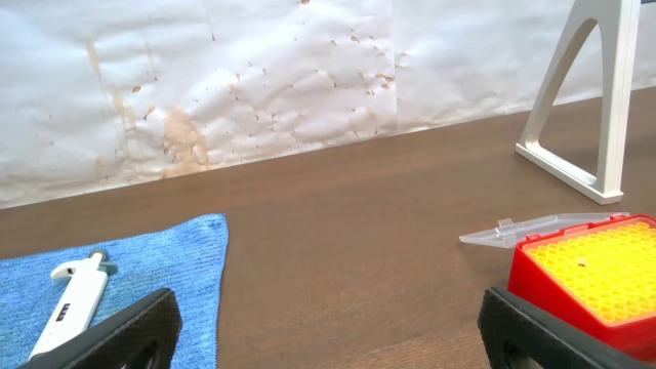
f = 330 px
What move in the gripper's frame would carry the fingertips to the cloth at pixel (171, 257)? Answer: Left 19.1 cm, down 17.6 cm and forward 22.7 cm
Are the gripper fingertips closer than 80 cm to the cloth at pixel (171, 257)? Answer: Yes
